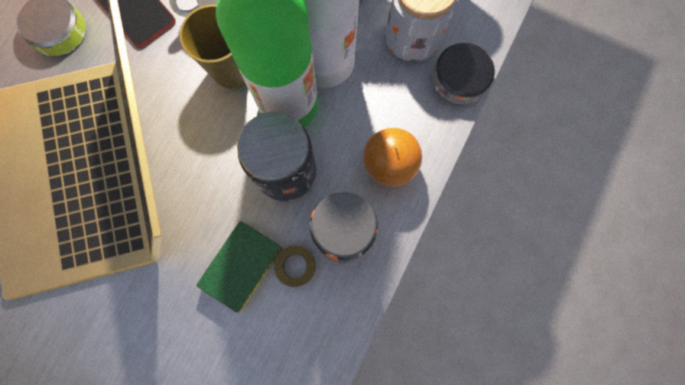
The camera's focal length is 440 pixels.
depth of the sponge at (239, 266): 58 cm
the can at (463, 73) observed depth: 62 cm
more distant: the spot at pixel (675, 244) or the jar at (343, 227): the spot at pixel (675, 244)
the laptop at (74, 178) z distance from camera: 61 cm
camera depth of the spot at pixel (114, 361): 58 cm
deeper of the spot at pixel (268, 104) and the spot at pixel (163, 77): the spot at pixel (163, 77)
